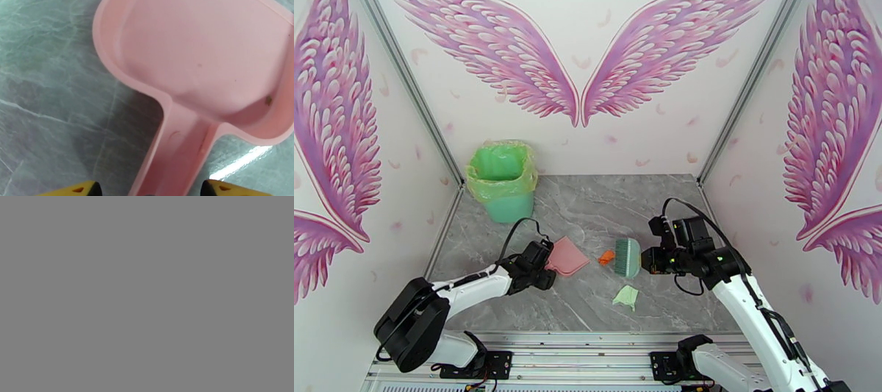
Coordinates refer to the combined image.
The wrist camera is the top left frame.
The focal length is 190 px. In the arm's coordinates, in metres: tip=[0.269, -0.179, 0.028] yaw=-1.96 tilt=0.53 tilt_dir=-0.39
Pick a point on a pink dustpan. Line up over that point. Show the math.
Pink dustpan: pixel (210, 46)
Where the gripper would land: (157, 188)
Error right in the picture: about 0.036 m
Error up in the picture: about 0.083 m
Picture right, in the arm's axes = (cos(yaw), sin(yaw)) = (cos(-1.96), sin(-1.96)) = (-0.379, -0.925)
Picture up, in the arm's axes = (-sin(yaw), cos(yaw)) = (0.925, -0.379)
Move = error right * picture right + error up * picture up = 0.036 * (-0.379, -0.925) + 0.083 * (0.925, -0.379) = (0.063, -0.065) m
New position = tip + move = (0.269, -0.179) + (0.063, -0.065) = (0.332, -0.244) m
Distance to move = sqrt(0.063^2 + (-0.065)^2) = 0.091 m
Lined up before moving (within 0.02 m)? 0.091 >= 0.02, so no
